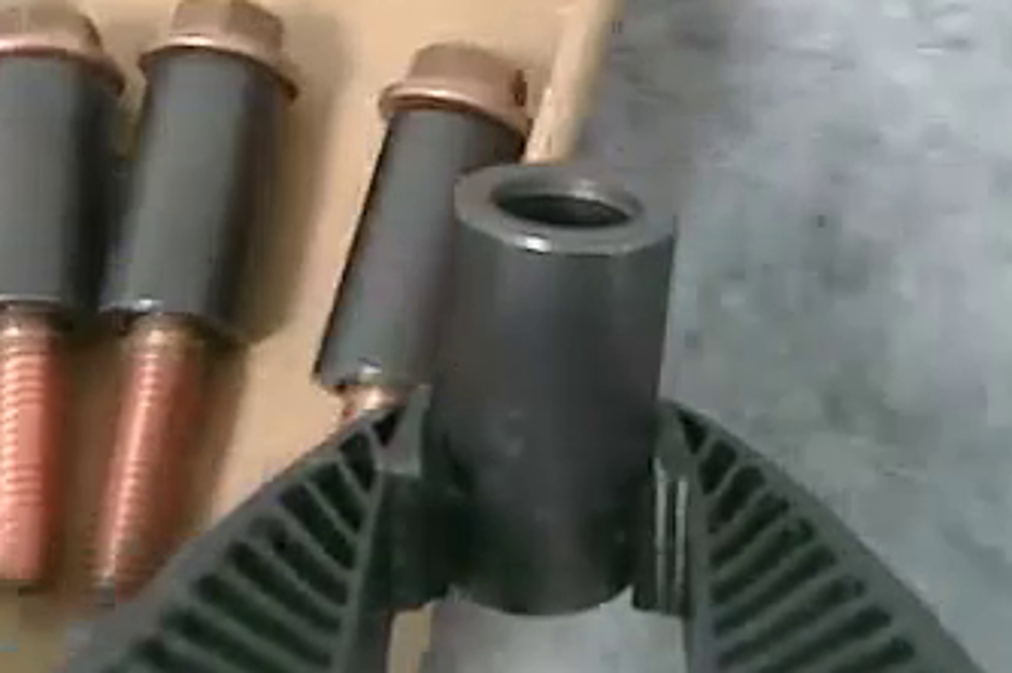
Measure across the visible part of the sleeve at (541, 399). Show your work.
True size ~ 4.0 cm
Opposite edges: (522, 614), (563, 164)
Size in the image = sqrt((563 - 522)**2 + (614 - 164)**2) = 452 px
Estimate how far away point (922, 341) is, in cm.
18.3
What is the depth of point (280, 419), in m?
0.189
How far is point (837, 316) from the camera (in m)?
0.185
